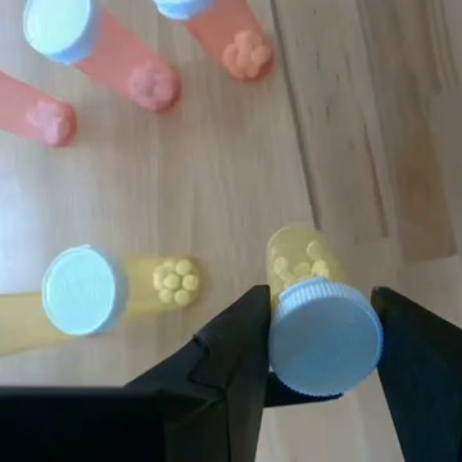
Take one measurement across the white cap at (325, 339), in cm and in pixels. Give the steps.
Physical span ≈ 2.6 cm
Edges: (325, 280), (325, 394)
Span in the image = 394 − 280 = 114 px
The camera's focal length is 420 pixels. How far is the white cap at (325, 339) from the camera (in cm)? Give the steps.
Distance = focal length × physical span / span in the image = 420 × 2.6 / 114 = 9.6 cm
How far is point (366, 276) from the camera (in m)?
0.30
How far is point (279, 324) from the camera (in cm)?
8.8
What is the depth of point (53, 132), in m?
0.20
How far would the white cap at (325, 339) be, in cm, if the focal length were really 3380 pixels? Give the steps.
Distance = focal length × physical span / span in the image = 3380 × 2.6 / 114 = 77.1 cm
